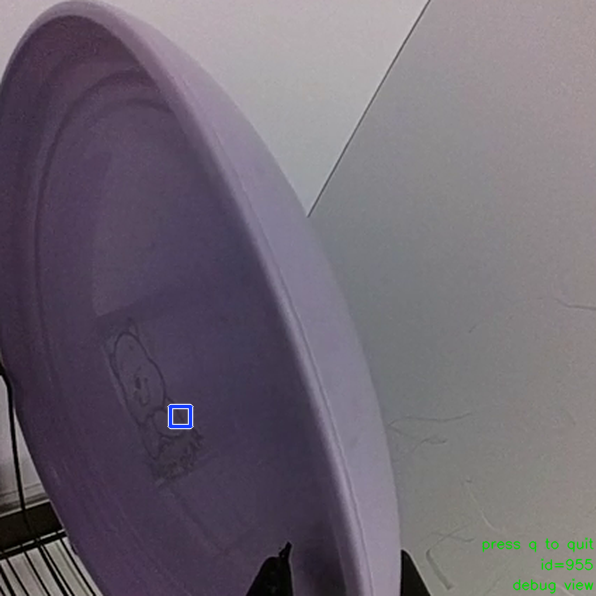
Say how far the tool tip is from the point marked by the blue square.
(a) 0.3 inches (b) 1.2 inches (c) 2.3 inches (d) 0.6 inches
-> c
